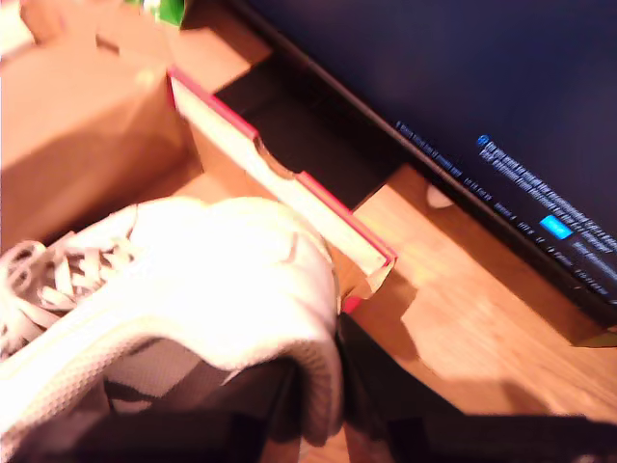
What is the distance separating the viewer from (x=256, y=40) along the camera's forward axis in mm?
485

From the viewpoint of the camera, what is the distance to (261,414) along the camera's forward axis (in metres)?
0.077

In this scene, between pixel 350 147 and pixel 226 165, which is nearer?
pixel 226 165

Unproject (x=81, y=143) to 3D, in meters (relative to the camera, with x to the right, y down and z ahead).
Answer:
(-0.153, -0.058, 0.290)

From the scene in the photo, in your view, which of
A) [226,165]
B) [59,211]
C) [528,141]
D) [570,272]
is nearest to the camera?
[528,141]

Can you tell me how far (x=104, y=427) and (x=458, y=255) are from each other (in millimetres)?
383

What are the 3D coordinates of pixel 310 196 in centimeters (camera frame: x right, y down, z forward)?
(-0.2, -2.3, 29.0)

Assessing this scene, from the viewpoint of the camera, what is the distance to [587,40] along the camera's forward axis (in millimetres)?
188

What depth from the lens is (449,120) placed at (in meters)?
0.261

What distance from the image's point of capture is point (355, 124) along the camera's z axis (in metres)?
0.451

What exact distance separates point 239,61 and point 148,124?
7.19 inches

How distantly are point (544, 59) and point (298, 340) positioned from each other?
0.624 ft

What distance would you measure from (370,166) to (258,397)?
36.6 cm

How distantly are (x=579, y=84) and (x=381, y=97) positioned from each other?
0.388 ft

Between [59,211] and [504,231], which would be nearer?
[504,231]

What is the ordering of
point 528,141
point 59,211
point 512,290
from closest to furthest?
point 528,141 < point 59,211 < point 512,290

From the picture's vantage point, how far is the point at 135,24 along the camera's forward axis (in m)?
0.324

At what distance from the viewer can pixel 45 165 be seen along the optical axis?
28.0cm

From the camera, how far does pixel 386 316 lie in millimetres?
368

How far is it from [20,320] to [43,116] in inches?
5.57

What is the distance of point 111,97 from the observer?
0.295 m

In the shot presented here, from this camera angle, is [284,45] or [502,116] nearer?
[502,116]

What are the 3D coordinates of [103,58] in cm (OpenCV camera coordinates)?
(-16.9, -13.9, 35.5)
